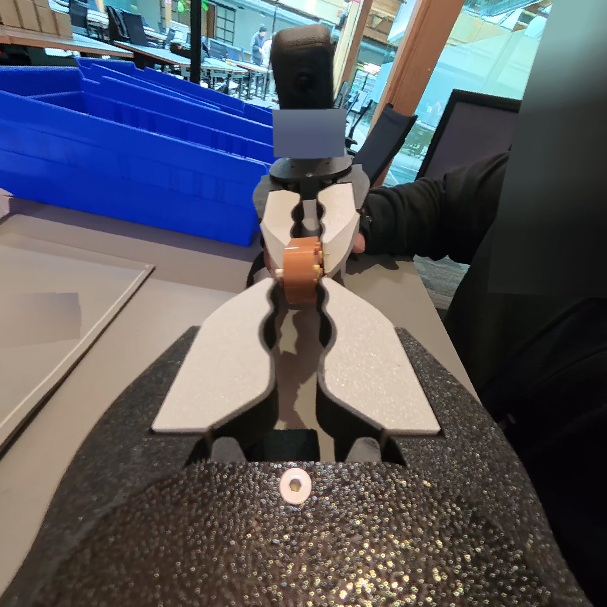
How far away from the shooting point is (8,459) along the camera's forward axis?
0.424 feet

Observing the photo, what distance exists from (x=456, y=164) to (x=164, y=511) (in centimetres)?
100.5

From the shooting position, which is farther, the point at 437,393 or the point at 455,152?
the point at 455,152

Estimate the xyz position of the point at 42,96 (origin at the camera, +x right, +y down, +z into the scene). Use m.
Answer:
(-0.307, -0.243, 0.307)

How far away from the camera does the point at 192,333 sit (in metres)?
0.09

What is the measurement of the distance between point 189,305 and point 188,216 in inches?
4.78

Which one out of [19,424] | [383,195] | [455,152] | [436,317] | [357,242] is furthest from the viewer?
[455,152]

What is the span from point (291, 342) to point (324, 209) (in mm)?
114

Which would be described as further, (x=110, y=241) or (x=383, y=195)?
(x=383, y=195)

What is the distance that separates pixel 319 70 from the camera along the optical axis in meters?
0.19

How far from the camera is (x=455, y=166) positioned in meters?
0.81

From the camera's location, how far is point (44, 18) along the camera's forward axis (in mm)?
1765

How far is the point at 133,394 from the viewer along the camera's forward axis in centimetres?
6.9

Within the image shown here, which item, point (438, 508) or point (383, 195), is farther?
point (383, 195)

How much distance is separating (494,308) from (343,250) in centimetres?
20.7

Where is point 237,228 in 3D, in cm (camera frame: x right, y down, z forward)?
(-7.9, -8.8, 31.1)

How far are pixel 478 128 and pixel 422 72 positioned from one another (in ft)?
2.94

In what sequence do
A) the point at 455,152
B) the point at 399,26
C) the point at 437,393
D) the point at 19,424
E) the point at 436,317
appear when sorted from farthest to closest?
the point at 399,26 → the point at 455,152 → the point at 436,317 → the point at 19,424 → the point at 437,393

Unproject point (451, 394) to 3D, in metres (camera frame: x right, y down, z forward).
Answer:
(0.039, 0.024, 0.071)

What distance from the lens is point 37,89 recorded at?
0.989ft

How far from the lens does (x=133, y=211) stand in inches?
11.52

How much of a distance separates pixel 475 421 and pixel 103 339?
0.22 metres

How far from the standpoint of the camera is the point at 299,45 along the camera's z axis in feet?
0.58
